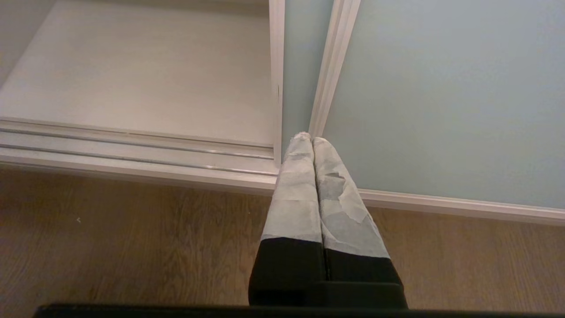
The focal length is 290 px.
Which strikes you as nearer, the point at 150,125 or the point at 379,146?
the point at 379,146

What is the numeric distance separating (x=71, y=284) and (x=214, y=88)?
568 millimetres

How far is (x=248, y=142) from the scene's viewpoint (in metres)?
0.700

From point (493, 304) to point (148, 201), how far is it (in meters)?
0.864

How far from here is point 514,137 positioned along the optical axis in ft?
1.327

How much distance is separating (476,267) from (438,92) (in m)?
0.571

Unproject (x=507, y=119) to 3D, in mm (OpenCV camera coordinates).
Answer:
(293, -52, 369)

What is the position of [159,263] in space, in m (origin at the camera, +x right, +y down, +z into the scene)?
(-0.290, 0.240, 0.652)

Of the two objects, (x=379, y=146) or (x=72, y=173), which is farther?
(x=72, y=173)

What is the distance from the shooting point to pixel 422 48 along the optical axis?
0.902 feet

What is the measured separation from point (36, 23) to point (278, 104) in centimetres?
85.9

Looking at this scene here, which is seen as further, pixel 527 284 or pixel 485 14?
pixel 527 284

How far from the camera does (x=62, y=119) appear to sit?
27.77 inches

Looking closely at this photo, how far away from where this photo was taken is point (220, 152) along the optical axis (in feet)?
2.277

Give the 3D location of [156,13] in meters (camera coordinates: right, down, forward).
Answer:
(-0.391, -0.443, 0.856)

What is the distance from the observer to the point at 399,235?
70.5 centimetres

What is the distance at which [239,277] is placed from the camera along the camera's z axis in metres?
0.649

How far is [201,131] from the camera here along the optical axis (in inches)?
27.81

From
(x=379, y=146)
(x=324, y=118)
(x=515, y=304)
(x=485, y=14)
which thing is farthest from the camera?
(x=515, y=304)

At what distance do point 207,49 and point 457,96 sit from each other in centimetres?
68.0

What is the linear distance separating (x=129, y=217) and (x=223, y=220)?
0.231 metres

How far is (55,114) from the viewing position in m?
0.709

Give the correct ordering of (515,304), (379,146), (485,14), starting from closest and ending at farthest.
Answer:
(485,14)
(379,146)
(515,304)
